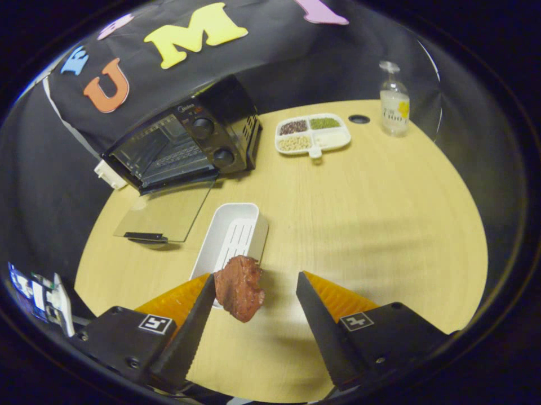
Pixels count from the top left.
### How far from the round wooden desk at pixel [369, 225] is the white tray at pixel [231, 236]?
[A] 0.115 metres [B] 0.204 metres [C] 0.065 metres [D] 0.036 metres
[B]

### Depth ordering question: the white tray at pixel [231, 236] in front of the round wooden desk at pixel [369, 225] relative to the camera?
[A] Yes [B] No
[B]

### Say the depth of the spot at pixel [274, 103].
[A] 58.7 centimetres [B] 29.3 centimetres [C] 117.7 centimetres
[A]

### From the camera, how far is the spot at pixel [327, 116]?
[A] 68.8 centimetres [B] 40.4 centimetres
[B]

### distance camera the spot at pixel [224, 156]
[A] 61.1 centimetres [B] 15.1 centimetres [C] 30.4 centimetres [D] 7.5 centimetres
[C]

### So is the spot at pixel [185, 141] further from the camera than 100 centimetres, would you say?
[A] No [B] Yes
[A]

